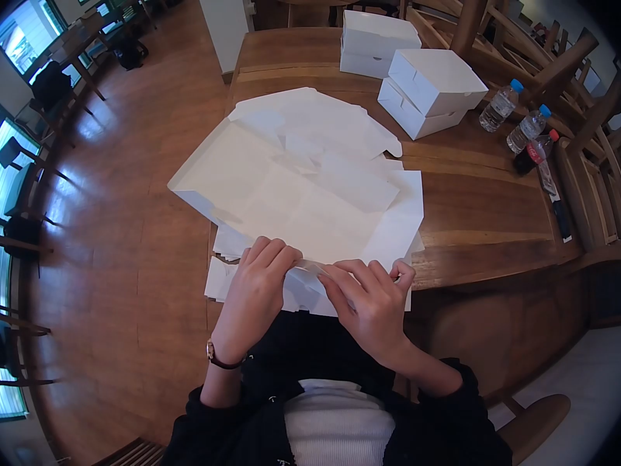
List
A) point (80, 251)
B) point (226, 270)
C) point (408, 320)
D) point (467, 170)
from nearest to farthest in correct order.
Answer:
point (226, 270), point (467, 170), point (408, 320), point (80, 251)

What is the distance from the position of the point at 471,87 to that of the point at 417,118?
13.8 centimetres

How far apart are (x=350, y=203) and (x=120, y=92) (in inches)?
111.93

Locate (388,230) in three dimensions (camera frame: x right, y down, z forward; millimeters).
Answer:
(113, -3, 336)

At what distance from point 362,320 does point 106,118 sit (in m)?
2.729

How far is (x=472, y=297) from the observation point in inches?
29.41

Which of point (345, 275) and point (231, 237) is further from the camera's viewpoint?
point (231, 237)

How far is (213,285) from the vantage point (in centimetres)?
32.5

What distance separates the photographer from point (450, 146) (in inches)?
16.81

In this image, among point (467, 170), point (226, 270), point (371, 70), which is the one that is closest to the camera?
point (226, 270)

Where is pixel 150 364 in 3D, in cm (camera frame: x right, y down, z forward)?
(-82.9, 69.3, 90.5)

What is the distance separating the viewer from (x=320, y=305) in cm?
32.4

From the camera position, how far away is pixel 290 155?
38.1 centimetres

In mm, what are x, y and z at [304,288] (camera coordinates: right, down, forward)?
(-9, 78, 329)

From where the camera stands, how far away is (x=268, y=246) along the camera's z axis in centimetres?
25.9

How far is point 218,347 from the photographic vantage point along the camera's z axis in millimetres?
237

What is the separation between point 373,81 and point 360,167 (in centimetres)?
27.9

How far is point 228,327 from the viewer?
0.777 ft

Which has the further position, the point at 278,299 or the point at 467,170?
the point at 467,170

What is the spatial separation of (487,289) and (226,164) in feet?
3.467

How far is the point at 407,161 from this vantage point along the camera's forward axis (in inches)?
15.83

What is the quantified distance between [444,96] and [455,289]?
2.303 ft

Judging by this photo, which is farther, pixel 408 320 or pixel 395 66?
pixel 408 320
